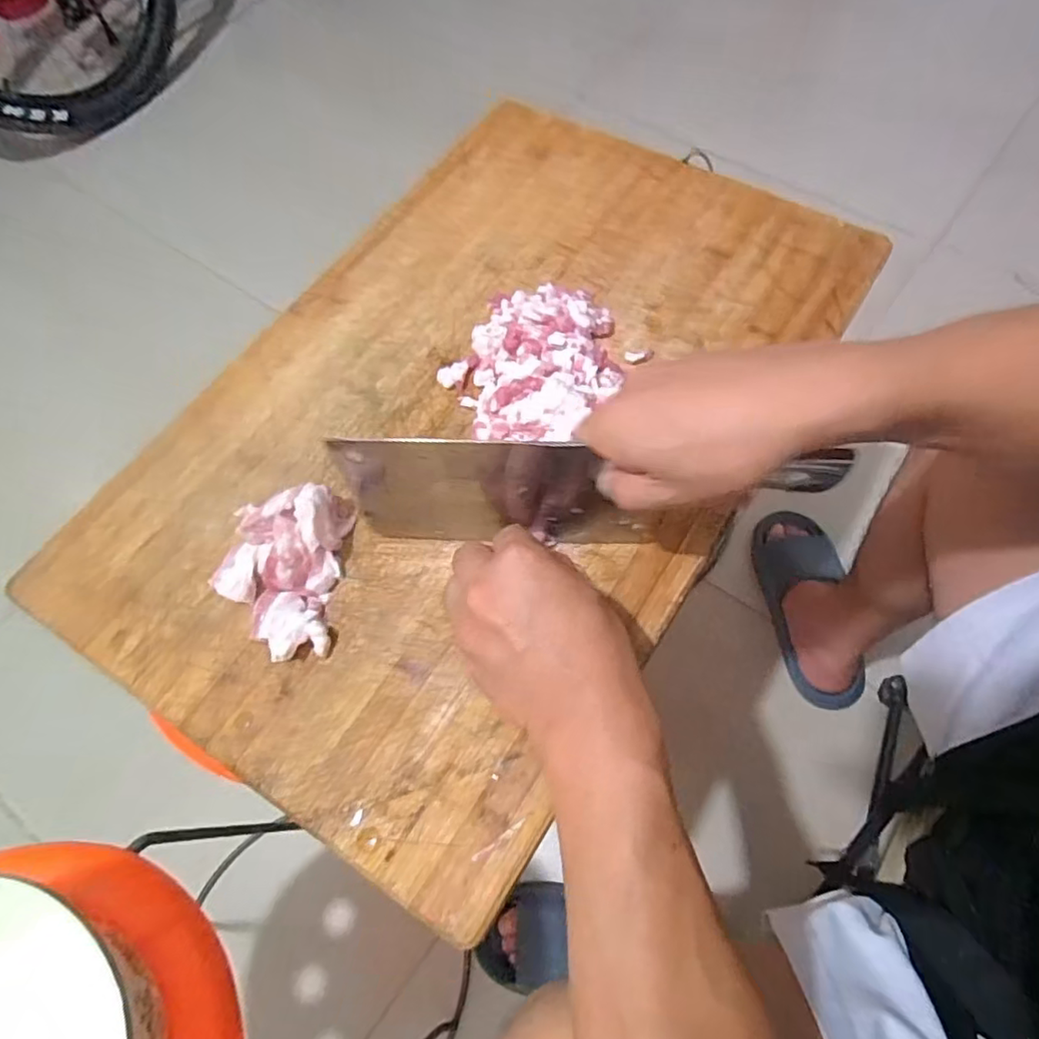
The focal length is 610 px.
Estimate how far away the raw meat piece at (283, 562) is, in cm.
38.3
